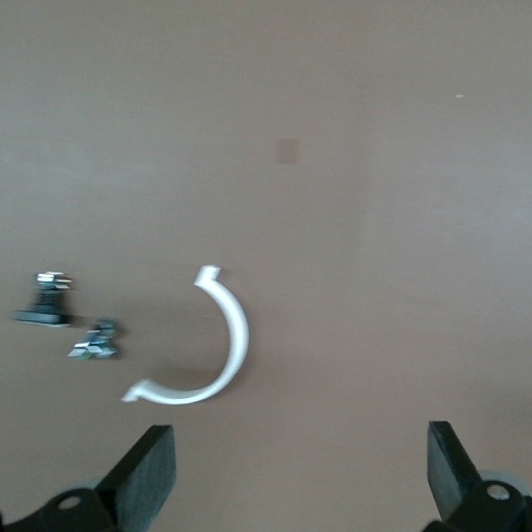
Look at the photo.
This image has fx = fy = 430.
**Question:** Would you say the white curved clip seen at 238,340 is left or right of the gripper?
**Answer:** left

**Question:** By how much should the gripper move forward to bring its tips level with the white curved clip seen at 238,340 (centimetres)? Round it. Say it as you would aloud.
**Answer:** thirty-five centimetres

